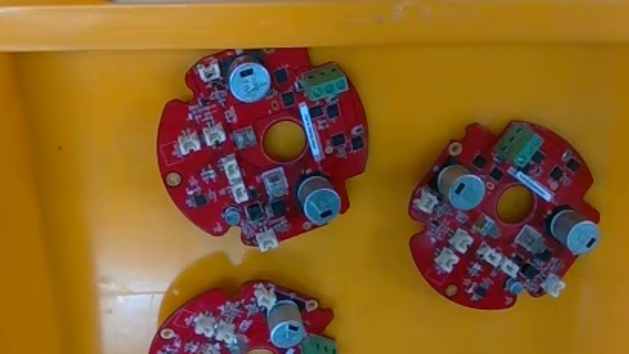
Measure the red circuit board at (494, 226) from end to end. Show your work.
True size ≈ 9.0 cm
Edges: (456, 300), (545, 129)
Apparent size = √((545 - 456)² + (300 - 129)²) = 193 px
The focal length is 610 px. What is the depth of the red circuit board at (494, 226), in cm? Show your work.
Distance = focal length × true size / apparent size = 610 × 9.0 / 193 = 28.4 cm
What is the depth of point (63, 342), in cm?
29.6
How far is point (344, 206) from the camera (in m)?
0.274
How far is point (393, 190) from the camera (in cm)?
27.9
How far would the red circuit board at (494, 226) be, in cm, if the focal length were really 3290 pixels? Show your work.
Distance = focal length × true size / apparent size = 3290 × 9.0 / 193 = 153.4 cm
